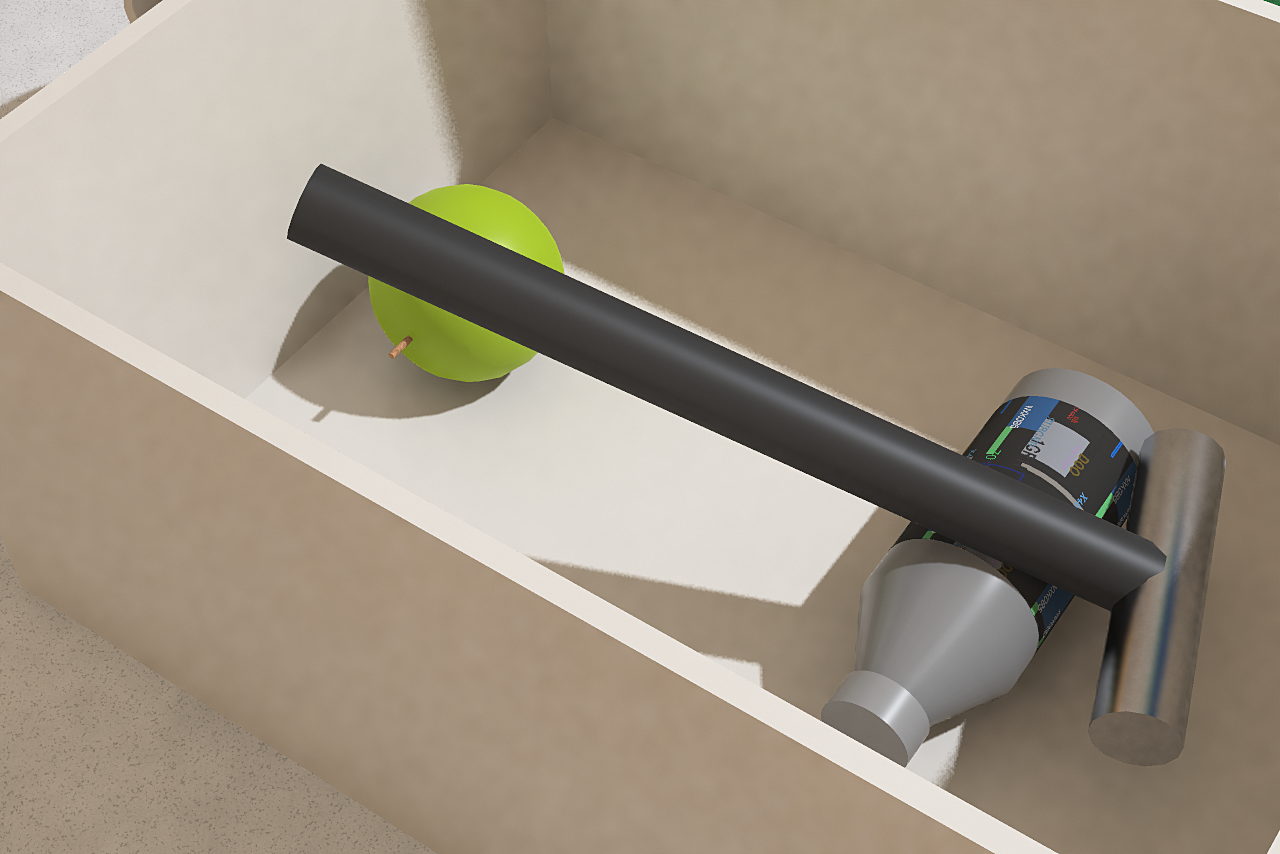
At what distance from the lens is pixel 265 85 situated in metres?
0.657

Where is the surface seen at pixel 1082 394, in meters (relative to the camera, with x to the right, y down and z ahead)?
(0.143, -0.011, 0.648)

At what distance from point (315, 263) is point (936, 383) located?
0.230m

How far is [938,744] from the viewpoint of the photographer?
2.056 feet

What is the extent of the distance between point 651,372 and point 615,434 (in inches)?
5.03

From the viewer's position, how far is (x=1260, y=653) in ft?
2.125

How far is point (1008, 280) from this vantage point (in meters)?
0.732

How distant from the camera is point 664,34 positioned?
0.755 meters

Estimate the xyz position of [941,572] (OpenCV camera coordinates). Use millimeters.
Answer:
(91, 44, 602)

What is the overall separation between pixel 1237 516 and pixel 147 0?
0.445m

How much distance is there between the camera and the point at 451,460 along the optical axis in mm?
706

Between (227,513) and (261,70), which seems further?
(261,70)

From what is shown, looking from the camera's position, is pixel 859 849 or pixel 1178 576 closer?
pixel 859 849

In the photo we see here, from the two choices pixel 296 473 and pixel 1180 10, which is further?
pixel 1180 10

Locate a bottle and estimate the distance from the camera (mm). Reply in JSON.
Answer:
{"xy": [972, 603], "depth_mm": 597}

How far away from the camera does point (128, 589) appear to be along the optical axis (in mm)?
617

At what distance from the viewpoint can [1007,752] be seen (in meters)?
0.625

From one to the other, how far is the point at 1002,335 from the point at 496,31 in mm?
223
